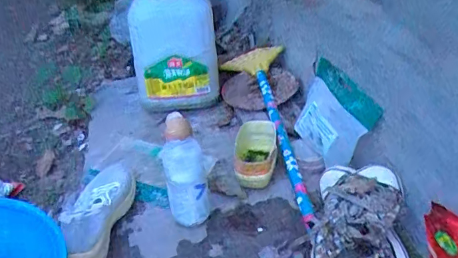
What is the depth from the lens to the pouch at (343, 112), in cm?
87.3
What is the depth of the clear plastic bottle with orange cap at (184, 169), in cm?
73.3
